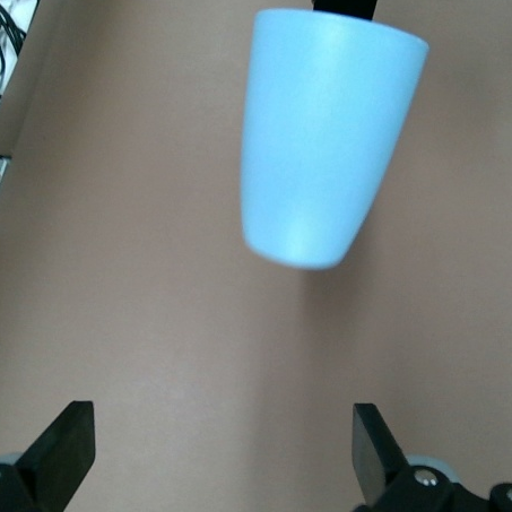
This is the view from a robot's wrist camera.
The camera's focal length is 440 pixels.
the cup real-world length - 145 mm.
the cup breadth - 92 mm.
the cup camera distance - 248 mm.
